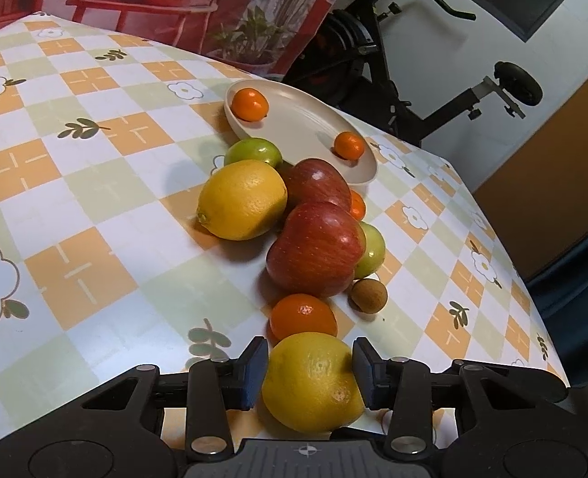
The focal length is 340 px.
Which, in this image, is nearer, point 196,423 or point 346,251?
point 196,423

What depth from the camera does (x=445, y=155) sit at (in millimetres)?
1424

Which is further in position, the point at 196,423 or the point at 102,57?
the point at 102,57

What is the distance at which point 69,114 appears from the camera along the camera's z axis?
0.243 meters

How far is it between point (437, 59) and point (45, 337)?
5.295ft

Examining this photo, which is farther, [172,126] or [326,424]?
[172,126]

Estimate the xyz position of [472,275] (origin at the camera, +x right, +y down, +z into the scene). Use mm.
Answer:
(233, 44, 399)

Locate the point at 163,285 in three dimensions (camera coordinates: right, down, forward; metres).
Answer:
(-0.080, 0.027, 0.197)

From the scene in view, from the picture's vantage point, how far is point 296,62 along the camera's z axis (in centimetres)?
135.7

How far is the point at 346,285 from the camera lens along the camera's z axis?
0.219 m

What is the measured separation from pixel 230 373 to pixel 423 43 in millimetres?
1622

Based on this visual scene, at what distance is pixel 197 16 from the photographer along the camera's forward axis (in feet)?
2.606

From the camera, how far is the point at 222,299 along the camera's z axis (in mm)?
212

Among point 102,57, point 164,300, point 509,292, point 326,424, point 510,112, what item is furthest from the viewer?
point 510,112

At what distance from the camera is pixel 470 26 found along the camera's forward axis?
3.684ft

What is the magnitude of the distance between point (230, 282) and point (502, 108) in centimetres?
147.6

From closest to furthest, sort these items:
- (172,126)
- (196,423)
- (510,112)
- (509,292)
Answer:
1. (196,423)
2. (172,126)
3. (509,292)
4. (510,112)

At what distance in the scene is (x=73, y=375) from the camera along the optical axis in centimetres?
13.6

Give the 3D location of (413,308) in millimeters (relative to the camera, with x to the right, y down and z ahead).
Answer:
(111, 64, 298)

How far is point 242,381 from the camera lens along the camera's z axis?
0.099 m

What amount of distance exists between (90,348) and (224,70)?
16.26 inches

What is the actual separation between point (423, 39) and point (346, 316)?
1.510 m

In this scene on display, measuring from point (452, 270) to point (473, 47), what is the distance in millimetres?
1308
